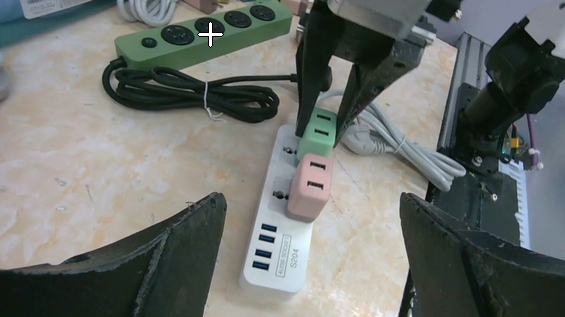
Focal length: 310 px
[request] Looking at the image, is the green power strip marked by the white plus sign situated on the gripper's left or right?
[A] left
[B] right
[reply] A
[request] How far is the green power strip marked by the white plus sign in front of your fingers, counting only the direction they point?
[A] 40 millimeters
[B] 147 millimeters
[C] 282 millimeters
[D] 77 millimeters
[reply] C
